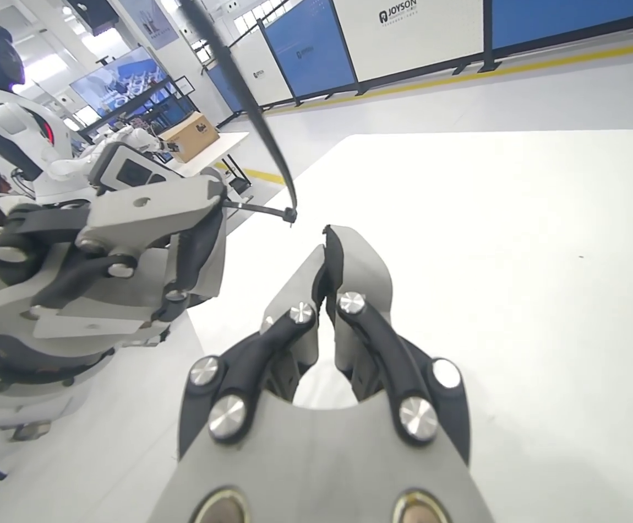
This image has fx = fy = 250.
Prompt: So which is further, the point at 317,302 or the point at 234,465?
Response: the point at 317,302

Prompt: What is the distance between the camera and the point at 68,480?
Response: roughly 137.7 cm

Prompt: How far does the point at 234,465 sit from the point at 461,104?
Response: roughly 232.9 cm

